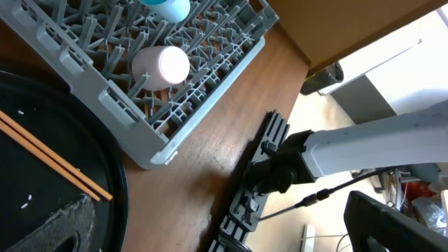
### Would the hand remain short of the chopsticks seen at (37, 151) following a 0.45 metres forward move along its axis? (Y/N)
N

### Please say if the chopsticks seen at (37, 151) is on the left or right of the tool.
left

